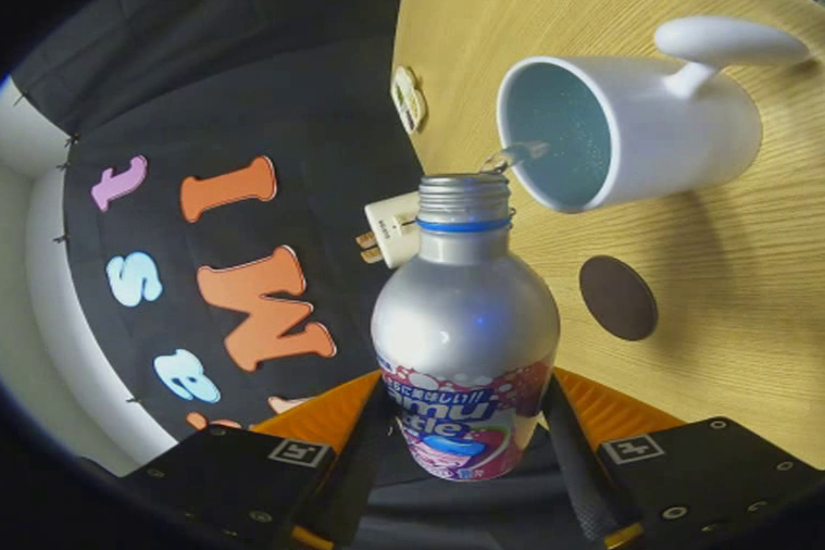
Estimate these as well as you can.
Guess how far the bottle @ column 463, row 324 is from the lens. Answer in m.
0.094 meters
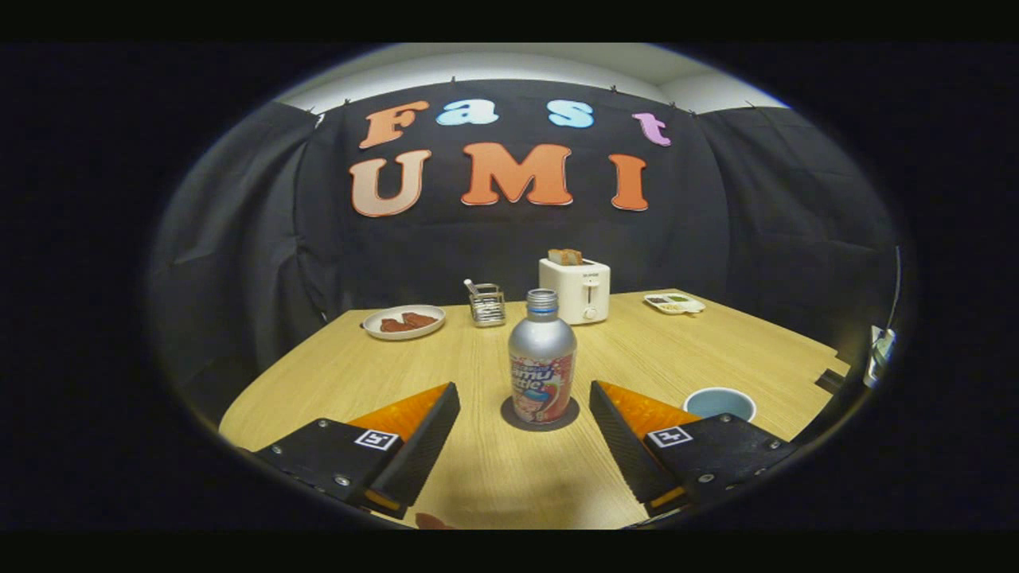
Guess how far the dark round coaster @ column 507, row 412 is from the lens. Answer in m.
0.285 meters
